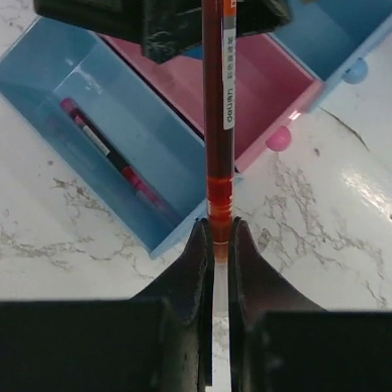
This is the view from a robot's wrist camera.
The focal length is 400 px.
**Say the depth of the end light-blue bin at pixel 51,89. Roughly is fine.**
33 cm

**Next: pixel 99,114 or the dark-red pen at pixel 219,89, which is closer to the camera?**
The dark-red pen at pixel 219,89

**What's the range from the camera to pixel 212,129? Roughly is fine.**
12 cm

**What distance separates pixel 329,126 from the camera? Roughly is fine.**
31 cm

**How much is the distance from pixel 113,117 to pixel 373,252? Roughly is fine.**
23 cm

